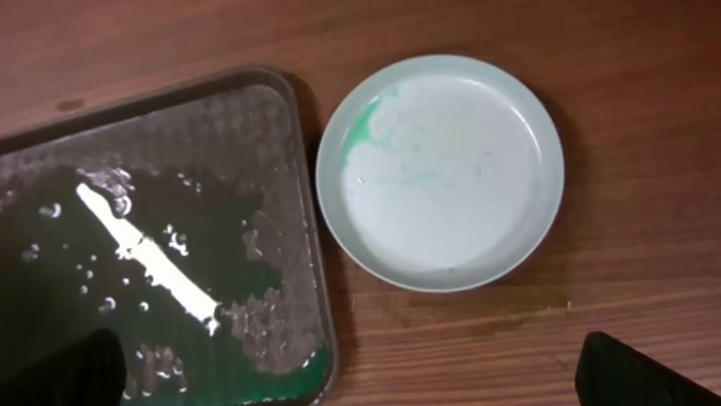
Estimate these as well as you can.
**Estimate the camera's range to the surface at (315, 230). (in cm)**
Looks like 39 centimetres.

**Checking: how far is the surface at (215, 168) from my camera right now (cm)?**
Depth: 43 centimetres.

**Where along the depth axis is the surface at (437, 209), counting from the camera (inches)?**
The depth is 15 inches.

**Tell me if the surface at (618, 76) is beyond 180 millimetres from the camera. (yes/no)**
Yes

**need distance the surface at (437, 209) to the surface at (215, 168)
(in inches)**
~8 inches

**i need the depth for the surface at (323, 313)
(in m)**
0.38 metres, roughly.

